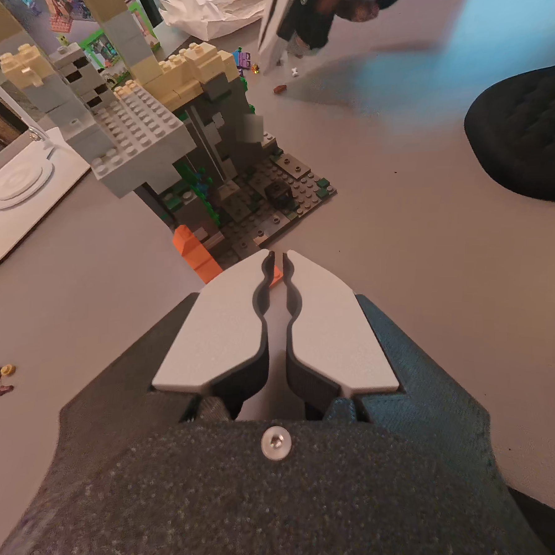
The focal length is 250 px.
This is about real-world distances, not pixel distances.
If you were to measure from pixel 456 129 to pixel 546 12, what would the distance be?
0.674 ft

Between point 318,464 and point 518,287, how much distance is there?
0.166m

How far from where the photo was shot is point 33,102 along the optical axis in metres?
0.109

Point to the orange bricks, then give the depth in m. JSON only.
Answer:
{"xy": [192, 253], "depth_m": 0.177}

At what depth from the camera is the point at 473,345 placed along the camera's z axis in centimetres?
13.6

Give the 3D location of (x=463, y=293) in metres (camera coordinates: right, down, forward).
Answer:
(0.112, 0.009, 0.148)

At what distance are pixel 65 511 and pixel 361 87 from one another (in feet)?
1.154

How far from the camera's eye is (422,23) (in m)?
0.292

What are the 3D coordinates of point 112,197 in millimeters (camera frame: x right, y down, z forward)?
(-180, -88, 272)

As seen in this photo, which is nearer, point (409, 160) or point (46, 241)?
point (409, 160)

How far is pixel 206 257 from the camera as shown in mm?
179

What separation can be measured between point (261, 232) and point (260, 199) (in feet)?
0.124

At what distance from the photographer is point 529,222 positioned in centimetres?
15.8

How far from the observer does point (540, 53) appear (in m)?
0.224

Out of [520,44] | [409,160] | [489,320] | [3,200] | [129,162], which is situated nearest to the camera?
[129,162]

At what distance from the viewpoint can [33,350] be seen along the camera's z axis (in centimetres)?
20.2

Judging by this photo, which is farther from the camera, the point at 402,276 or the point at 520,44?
the point at 520,44

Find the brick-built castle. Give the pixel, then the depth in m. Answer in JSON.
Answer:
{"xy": [163, 141], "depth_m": 0.120}

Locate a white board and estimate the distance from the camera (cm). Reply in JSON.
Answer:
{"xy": [15, 199], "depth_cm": 29.6}

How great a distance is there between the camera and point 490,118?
0.183 meters
